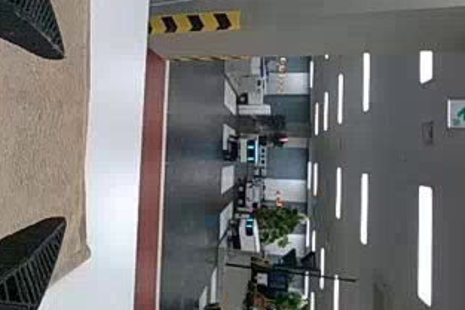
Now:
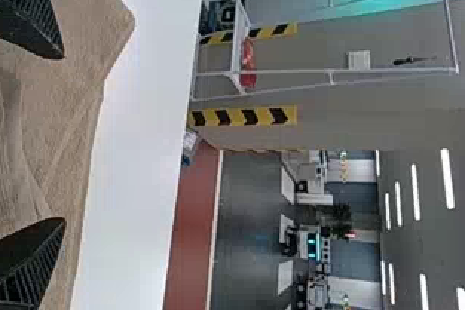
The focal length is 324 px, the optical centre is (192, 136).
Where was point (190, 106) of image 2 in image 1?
hidden
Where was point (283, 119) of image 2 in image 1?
[226, 25]
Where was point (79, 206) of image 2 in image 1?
[86, 42]
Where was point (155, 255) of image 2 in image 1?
[134, 102]
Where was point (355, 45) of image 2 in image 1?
out of view
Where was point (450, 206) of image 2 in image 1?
[366, 109]
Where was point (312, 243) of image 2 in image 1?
[251, 149]
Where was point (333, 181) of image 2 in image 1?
[272, 94]
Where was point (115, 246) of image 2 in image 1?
[107, 85]
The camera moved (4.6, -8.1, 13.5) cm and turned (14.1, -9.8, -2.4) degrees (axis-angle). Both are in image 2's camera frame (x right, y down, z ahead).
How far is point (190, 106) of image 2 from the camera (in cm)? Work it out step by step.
Same point in image 1: hidden, so can't triangulate
Depth by eye ≈ 232.5 cm
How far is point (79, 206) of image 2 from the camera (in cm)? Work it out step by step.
Same point in image 1: (86, 42)
Lens distortion: small
Without the rotation = (86, 42) rotated by (-14.1, 9.8, 2.4) degrees = (150, 123)
Disparity in y = 123 − 206 = -83 px
Pixels from centre = 123 − 136 = -13 px
Depth = (focal length × move down − pixels from centre × move ahead) ÷ disparity = (324 × (-8.1) − (-13) × 13.5) ÷ (-83) = (-2624.4 − (-175.5)) ÷ (-83) = -2448.9 ÷ (-83) = 29.5 cm
